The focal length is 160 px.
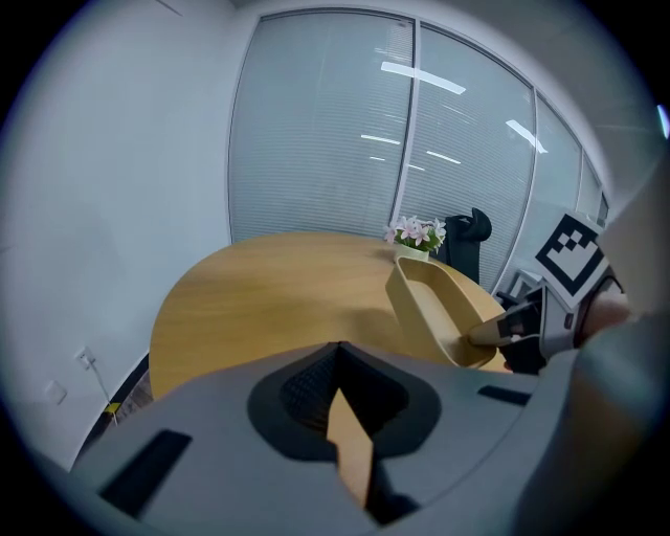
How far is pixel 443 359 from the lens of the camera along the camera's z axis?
0.12m

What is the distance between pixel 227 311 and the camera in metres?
0.24

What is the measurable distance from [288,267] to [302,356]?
0.35 meters

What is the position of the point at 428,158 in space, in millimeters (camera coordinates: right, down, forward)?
(446, -535, 603)

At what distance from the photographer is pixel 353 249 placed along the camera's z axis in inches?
23.65

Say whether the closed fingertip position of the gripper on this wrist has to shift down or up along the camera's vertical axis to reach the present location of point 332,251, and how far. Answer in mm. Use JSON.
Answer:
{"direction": "up", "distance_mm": 116}

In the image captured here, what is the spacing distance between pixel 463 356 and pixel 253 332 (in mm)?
301

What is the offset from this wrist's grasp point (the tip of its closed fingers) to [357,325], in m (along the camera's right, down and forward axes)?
(0.030, 0.046, 0.161)

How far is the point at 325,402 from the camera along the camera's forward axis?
0.278 ft

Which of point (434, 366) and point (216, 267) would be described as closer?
point (434, 366)

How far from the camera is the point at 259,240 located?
560mm

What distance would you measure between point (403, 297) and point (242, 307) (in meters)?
0.27

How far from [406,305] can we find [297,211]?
72.5cm

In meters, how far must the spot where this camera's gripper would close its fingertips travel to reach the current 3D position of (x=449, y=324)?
0.18

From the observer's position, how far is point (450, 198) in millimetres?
676

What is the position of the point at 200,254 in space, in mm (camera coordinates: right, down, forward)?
(-689, -74, 658)

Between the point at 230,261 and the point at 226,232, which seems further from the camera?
the point at 226,232

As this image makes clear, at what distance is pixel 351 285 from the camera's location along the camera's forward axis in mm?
384

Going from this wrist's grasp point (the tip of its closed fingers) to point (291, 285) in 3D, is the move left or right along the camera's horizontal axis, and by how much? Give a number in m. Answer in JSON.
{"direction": "left", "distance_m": 0.108}

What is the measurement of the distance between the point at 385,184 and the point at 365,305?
2.068 ft

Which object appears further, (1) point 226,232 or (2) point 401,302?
(1) point 226,232

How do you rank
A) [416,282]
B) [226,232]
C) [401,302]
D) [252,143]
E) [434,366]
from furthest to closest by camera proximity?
[226,232] → [252,143] → [416,282] → [401,302] → [434,366]

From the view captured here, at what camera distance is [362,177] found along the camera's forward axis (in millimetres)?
675

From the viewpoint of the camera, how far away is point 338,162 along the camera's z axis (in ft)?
2.11

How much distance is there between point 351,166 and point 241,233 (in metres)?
0.68

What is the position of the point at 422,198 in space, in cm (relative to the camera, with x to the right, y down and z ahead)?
(43.5, -35.9, 69.9)

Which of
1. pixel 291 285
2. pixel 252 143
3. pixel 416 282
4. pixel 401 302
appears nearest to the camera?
pixel 401 302
